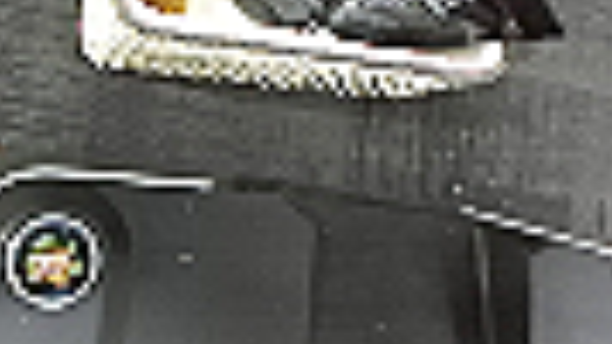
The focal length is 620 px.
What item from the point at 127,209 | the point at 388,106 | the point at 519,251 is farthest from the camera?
the point at 388,106

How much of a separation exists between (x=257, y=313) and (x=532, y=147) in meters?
0.600

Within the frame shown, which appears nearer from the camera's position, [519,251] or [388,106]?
[519,251]

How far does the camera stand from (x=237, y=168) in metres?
0.696

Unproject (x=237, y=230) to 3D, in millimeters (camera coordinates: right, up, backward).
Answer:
(-47, -39, -413)

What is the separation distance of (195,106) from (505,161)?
1.423 feet

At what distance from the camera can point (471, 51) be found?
645 mm

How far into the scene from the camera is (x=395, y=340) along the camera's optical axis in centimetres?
49.6

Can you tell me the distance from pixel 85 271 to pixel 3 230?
0.176ft

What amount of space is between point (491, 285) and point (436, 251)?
0.176ft

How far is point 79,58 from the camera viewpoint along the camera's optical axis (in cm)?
61.9

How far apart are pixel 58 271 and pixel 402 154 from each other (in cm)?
52.9

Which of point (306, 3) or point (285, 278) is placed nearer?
point (285, 278)

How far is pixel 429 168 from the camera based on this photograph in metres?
0.815

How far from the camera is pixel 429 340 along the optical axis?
0.510 meters

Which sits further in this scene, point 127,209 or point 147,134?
point 147,134

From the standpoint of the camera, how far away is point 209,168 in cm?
68.1

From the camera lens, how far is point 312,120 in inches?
29.23

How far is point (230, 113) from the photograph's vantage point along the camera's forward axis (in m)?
0.695

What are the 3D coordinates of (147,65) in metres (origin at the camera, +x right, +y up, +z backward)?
(-0.162, 0.109, -0.617)

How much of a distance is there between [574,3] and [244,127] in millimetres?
530

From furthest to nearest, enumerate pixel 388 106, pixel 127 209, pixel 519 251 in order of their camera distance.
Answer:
pixel 388 106
pixel 519 251
pixel 127 209

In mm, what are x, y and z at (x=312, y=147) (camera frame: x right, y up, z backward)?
(6, 28, -742)
